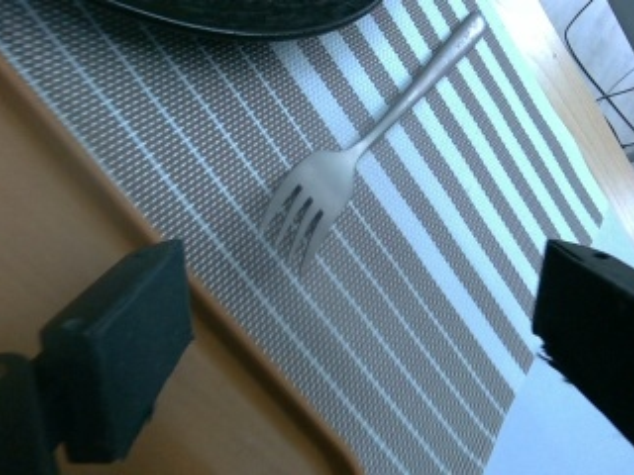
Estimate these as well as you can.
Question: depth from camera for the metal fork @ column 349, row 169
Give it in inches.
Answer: Its depth is about 6.3 in.

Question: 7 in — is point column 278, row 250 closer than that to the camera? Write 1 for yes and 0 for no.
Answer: 1

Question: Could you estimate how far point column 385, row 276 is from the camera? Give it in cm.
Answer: It's about 16.3 cm away.

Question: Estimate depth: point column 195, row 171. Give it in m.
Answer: 0.131 m, roughly.

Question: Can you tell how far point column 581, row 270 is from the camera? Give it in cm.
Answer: Close to 8.3 cm.

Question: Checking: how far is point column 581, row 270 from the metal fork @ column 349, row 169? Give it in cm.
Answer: I get 9.2 cm.

